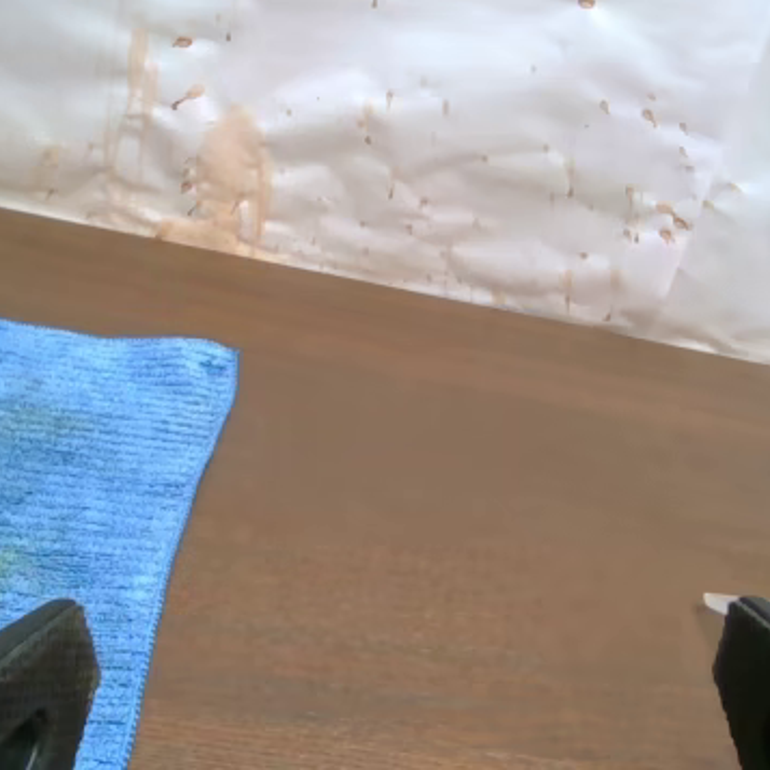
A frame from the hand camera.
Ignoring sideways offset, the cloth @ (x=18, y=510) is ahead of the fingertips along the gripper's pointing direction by 6.8 in.
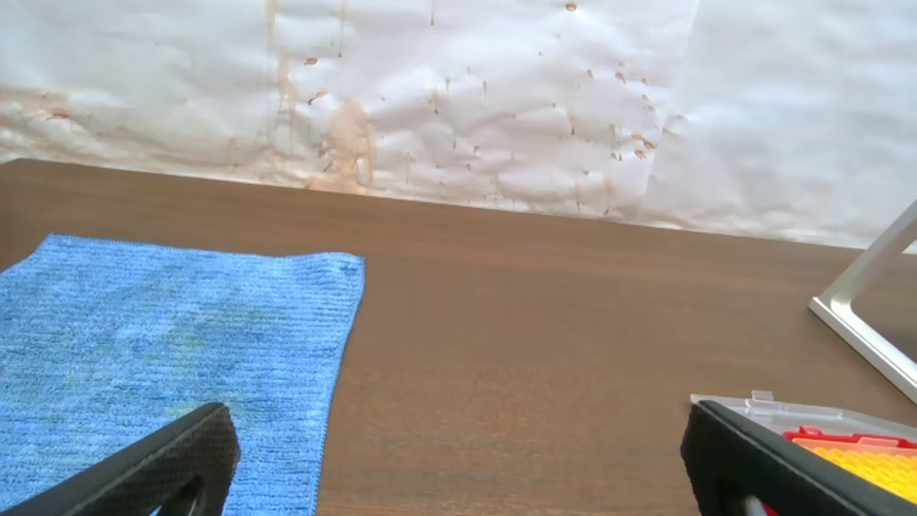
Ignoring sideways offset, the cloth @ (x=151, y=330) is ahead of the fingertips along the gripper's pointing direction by 8.0 in.
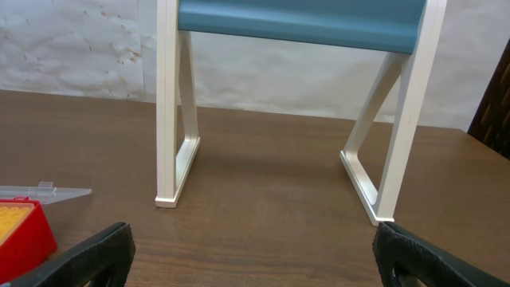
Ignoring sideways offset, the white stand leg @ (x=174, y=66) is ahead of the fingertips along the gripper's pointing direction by 8.5 in.
